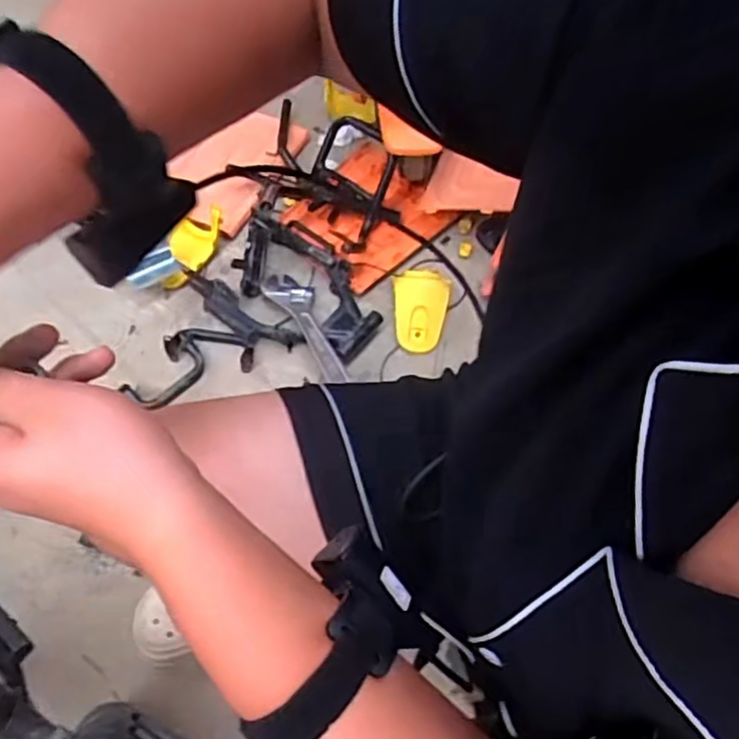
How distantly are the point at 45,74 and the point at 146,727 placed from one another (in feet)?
2.315

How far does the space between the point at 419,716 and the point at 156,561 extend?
0.140m

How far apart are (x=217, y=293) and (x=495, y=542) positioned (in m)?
0.908

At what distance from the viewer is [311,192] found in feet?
4.169

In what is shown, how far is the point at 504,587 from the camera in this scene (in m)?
0.365

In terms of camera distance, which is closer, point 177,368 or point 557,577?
point 557,577

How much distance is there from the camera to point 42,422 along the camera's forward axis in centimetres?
29.3

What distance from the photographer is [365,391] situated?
0.599 m

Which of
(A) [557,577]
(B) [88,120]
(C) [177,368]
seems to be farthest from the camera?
(C) [177,368]

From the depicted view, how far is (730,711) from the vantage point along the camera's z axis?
21.9 cm

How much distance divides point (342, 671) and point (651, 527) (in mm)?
150

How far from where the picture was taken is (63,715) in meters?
0.871

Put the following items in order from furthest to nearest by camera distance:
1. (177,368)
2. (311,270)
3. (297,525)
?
(311,270), (177,368), (297,525)

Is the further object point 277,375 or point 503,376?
point 277,375

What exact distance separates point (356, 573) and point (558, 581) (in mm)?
105

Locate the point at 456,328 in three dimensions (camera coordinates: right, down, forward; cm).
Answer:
(15.1, -7.1, 117.7)

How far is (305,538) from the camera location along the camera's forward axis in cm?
49.8

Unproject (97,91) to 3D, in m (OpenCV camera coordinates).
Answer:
(-0.114, -0.117, 0.284)

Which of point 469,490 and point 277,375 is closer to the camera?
point 469,490

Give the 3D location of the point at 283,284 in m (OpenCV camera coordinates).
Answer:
(-0.155, -0.153, 1.224)

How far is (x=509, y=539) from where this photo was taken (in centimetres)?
35.4

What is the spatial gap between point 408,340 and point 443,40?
90.3 centimetres

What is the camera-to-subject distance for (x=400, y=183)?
4.398 ft
